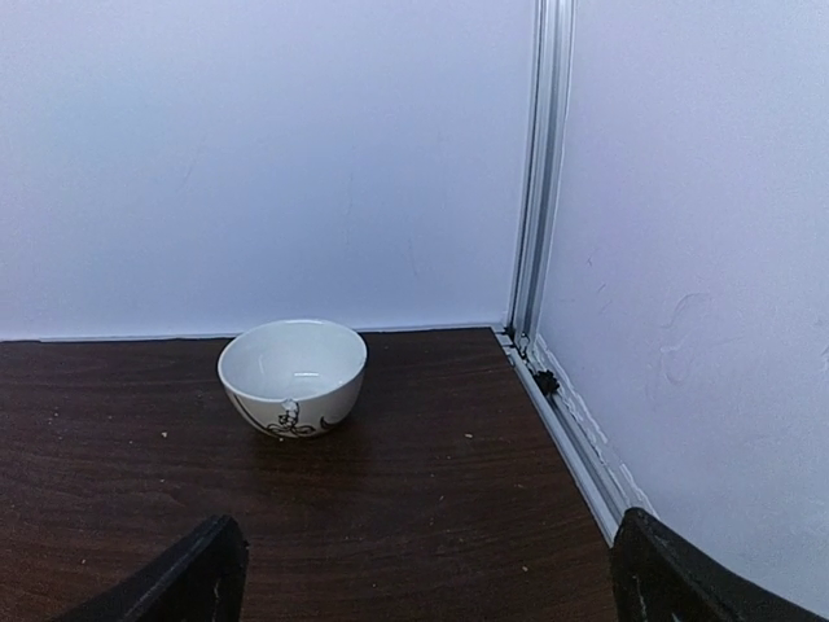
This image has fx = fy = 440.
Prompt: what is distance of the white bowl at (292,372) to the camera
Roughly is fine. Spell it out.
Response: thirty-seven centimetres

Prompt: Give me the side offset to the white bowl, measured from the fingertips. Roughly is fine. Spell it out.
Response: left eleven centimetres

